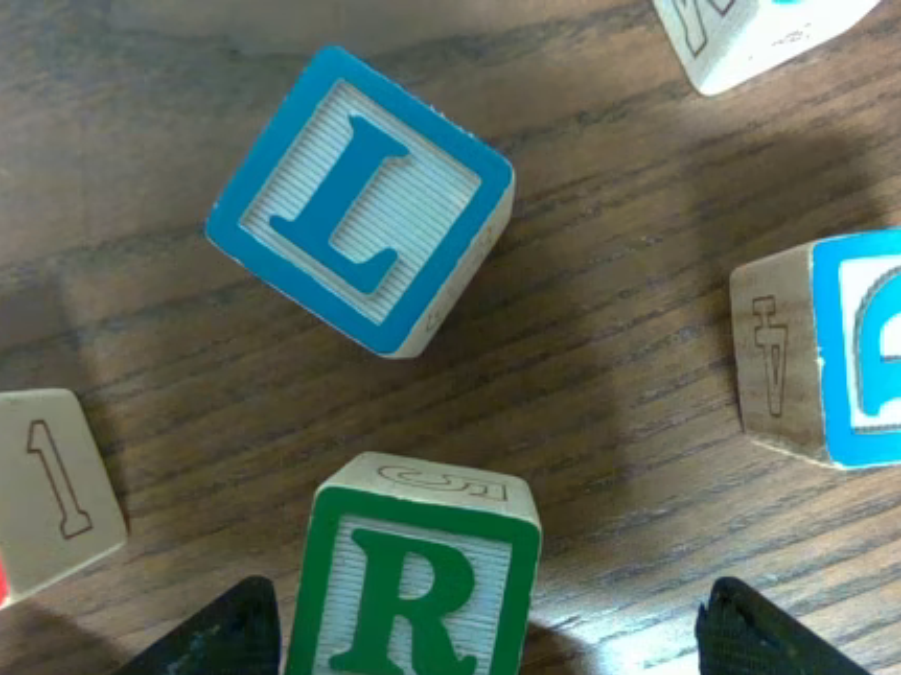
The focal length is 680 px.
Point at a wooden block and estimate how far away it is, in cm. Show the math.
Location: (360, 216)
Endpoints: (301, 304), (431, 110)
Size in pixels = sqrt((431 - 301)**2 + (304 - 110)**2) = 234 px
True size ~ 3.0 cm
Depth = focal length * true size / size in pixels = 680 * 3.0 / 234 = 8.7 cm
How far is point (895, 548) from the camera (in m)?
0.118
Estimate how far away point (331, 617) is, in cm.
8.8
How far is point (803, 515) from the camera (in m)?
0.118
